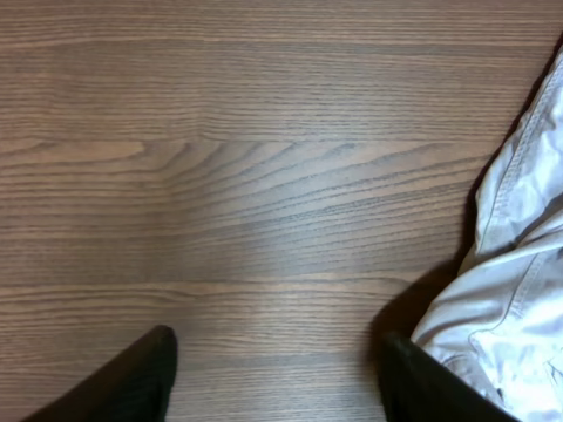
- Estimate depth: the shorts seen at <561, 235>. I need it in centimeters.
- 31.1 cm
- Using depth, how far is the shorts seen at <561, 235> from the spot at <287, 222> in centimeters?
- 22.7 cm
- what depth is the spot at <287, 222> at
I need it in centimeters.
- 34.2 cm
